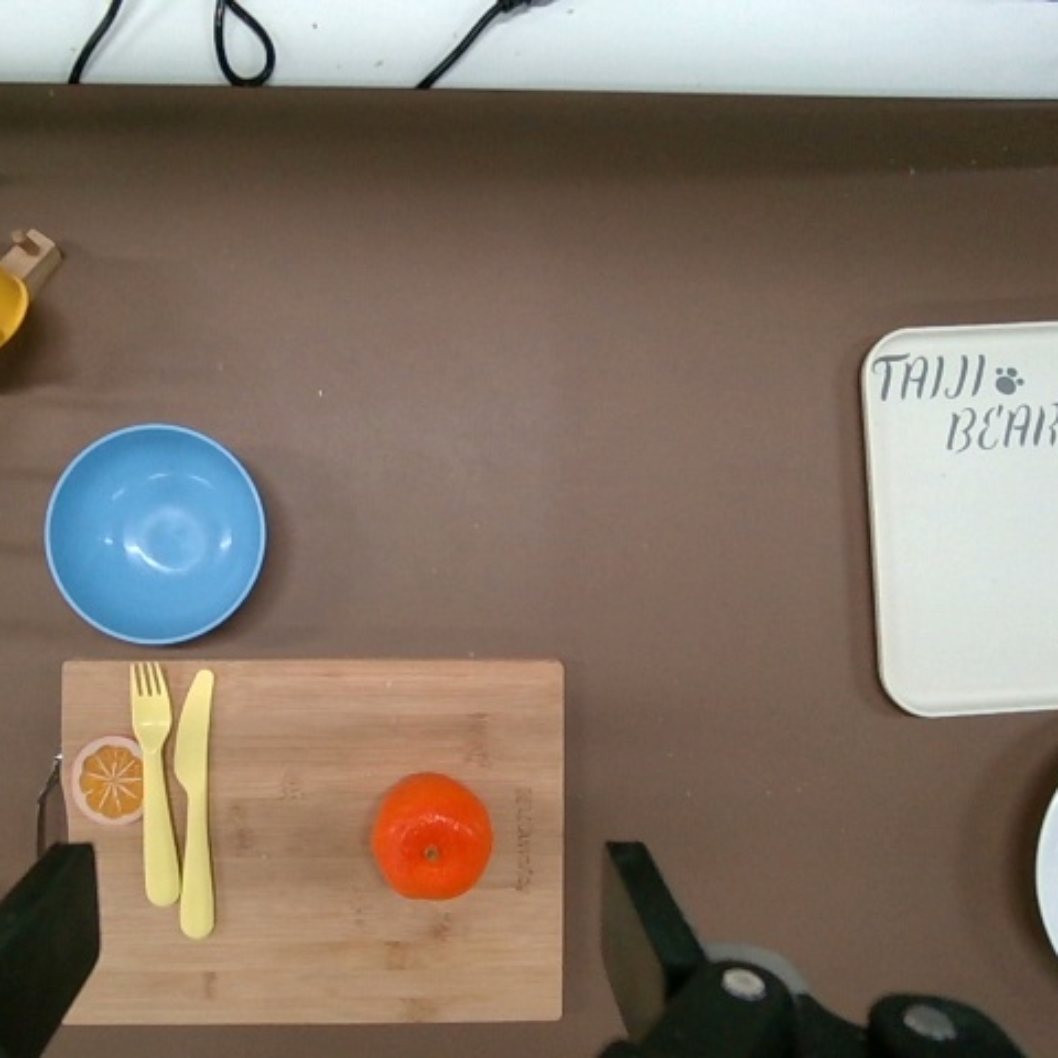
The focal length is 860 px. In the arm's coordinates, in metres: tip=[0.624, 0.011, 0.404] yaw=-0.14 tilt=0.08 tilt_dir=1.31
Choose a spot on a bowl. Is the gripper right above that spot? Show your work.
Bowl: pixel (157, 519)
Spot straight below the gripper: (386, 627)
Error right in the image ≈ -0.147 m
Error up in the image ≈ 0.074 m
Image right, in the arm's axes = (cos(yaw), sin(yaw)) = (cos(-0.14), sin(-0.14)) = (0.990, -0.140)
Image up, in the arm's axes = (-sin(yaw), cos(yaw)) = (0.140, 0.990)
Move = error right × image right + error up × image up = -0.147 × (0.990, -0.140) + 0.074 × (0.140, 0.990) = (-0.135, 0.094) m
New position = tip + move = (0.624, 0.011) + (-0.135, 0.094) = (0.489, 0.105) m
Length of the move = √((-0.135)² + 0.094²) = 0.165 m
Lined up (within 0.02 m)? 0.165 ≥ 0.02, so no
